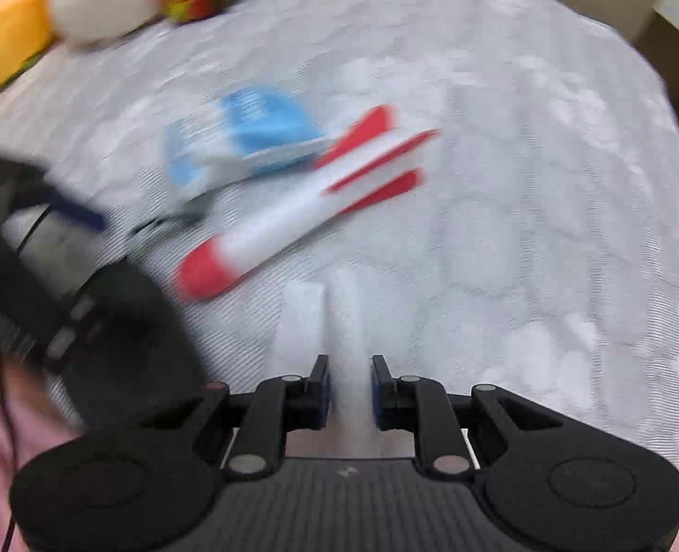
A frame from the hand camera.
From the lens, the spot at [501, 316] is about 22.5 cm away.
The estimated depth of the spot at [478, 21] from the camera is 37.0 cm.
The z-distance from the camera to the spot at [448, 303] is 22.4 cm.
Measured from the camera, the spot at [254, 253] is 20.7 cm away.
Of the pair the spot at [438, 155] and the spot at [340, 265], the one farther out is the spot at [438, 155].
